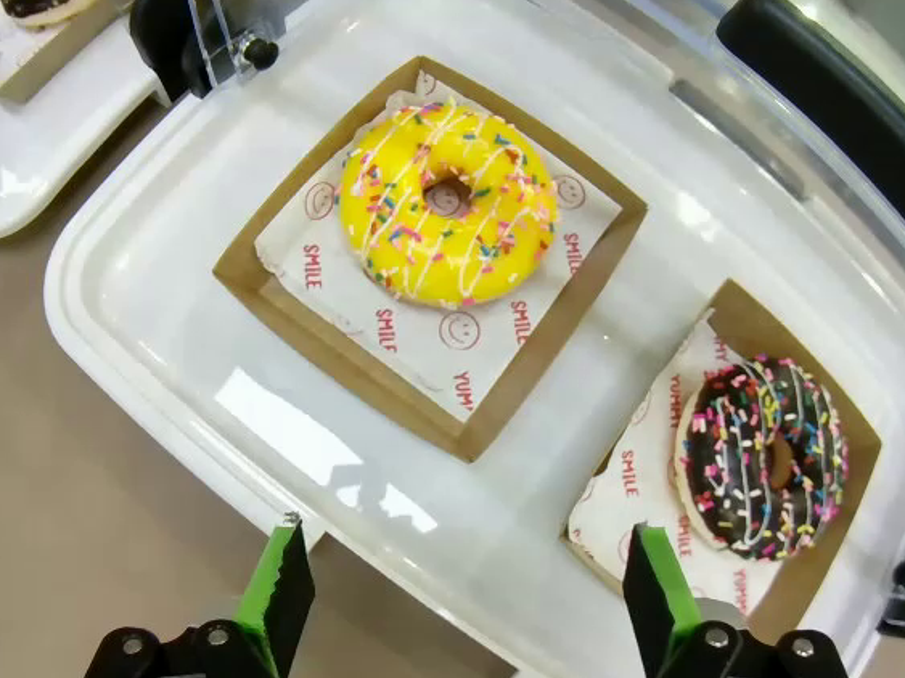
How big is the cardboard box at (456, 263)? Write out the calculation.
Actual size ≈ 13.5 cm
Endpoints: (308, 155), (565, 343)
Apparent size = sqrt((565 - 308)^2 + (343 - 155)^2) = 318 px
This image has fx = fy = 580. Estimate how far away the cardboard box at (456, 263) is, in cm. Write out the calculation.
Distance = focal length * actual size / apparent size = 580 * 13.5 / 318 = 24.6 cm
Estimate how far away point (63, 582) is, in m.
0.225
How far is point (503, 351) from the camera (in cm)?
25.5
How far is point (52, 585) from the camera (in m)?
0.224
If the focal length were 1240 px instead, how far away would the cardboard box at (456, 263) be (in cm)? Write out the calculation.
Distance = focal length * actual size / apparent size = 1240 * 13.5 / 318 = 52.6 cm
